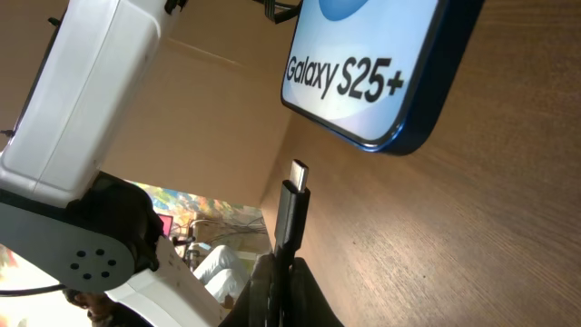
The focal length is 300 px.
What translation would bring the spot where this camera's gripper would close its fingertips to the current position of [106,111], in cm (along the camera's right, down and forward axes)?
(-13.2, -7.2, 11.8)

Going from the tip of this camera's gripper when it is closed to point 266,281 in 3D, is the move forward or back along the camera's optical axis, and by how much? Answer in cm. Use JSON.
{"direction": "back", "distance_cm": 2.1}

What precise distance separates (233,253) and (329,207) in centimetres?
144.0

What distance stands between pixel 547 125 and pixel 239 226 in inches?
85.46

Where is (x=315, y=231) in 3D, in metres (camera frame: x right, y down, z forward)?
(0.052, 0.130, 0.559)

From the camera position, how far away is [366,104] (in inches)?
2.48

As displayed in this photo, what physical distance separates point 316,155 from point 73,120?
0.480 m

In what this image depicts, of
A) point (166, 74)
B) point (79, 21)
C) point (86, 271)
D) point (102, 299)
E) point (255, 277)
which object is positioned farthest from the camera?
point (166, 74)

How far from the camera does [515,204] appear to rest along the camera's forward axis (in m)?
0.252

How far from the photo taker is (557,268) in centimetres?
21.5

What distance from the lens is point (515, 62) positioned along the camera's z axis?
0.280 m

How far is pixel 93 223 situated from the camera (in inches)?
9.37

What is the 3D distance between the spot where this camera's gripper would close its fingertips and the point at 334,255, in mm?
412

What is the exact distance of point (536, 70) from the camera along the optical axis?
10.32 inches

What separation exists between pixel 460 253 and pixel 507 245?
4.5cm

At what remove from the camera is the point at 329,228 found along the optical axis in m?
0.517

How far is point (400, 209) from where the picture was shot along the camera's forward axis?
37.3 cm

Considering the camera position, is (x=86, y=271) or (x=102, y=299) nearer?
(x=86, y=271)

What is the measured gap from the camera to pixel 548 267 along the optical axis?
0.220 m

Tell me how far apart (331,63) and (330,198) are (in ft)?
1.546

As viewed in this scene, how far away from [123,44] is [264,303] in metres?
0.205

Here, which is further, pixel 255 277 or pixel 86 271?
pixel 86 271

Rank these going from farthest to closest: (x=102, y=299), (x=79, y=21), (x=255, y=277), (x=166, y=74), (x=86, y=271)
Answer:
(x=166, y=74) → (x=102, y=299) → (x=86, y=271) → (x=79, y=21) → (x=255, y=277)

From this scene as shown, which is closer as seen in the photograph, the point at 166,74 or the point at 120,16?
the point at 120,16

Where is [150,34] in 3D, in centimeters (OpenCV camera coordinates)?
(-9.6, -8.9, 20.4)

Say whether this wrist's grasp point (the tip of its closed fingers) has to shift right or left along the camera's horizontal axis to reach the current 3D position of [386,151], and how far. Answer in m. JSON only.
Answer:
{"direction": "right", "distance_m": 0.020}

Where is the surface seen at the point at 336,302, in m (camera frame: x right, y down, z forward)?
(0.074, 0.215, 0.448)
